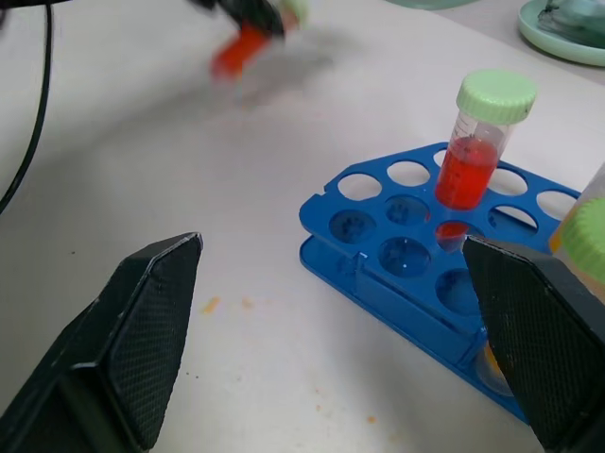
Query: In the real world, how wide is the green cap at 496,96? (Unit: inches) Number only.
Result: 1.3
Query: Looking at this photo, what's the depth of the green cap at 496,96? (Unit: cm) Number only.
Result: 17.5
